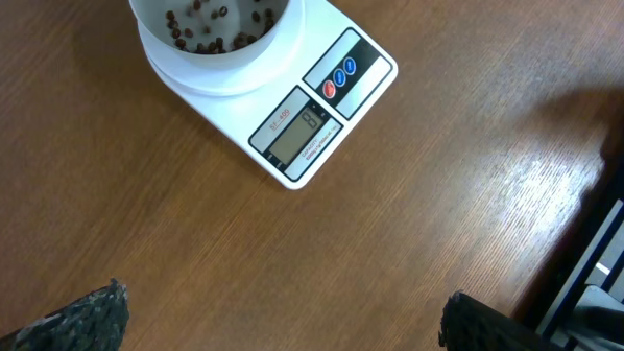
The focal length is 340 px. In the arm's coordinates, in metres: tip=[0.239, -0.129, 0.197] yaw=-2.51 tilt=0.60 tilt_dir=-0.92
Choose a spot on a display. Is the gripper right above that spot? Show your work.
Display: at (301, 131)
Going straight down, the gripper lands at: (291, 259)
Error right in the image ≈ 0.007 m
Error up in the image ≈ 0.111 m
Image right, in the arm's axes = (cos(yaw), sin(yaw)) = (cos(-2.51), sin(-2.51)) = (-0.807, -0.590)
Image up, in the arm's axes = (-sin(yaw), cos(yaw)) = (0.590, -0.807)
Move = error right × image right + error up × image up = 0.007 × (-0.807, -0.590) + 0.111 × (0.590, -0.807) = (0.060, -0.094) m
Goal = tip + move = (0.239, -0.129) + (0.060, -0.094) = (0.299, -0.223) m
Distance to move = √(0.060² + (-0.094)²) = 0.112 m
Lined up (within 0.02 m)? 0.112 ≥ 0.02, so no
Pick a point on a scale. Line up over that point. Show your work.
Scale: at (286, 103)
Going straight down, the gripper lands at: (291, 259)
Error right in the image ≈ -0.005 m
Error up in the image ≈ 0.135 m
Image right, in the arm's axes = (cos(yaw), sin(yaw)) = (cos(-2.51), sin(-2.51)) = (-0.807, -0.590)
Image up, in the arm's axes = (-sin(yaw), cos(yaw)) = (0.590, -0.807)
Move = error right × image right + error up × image up = -0.005 × (-0.807, -0.590) + 0.135 × (0.590, -0.807) = (0.084, -0.106) m
Goal = tip + move = (0.239, -0.129) + (0.084, -0.106) = (0.323, -0.235) m
Distance to move = √(0.084² + (-0.106)²) = 0.135 m
Lined up before moving (within 0.02 m)? 0.135 ≥ 0.02, so no
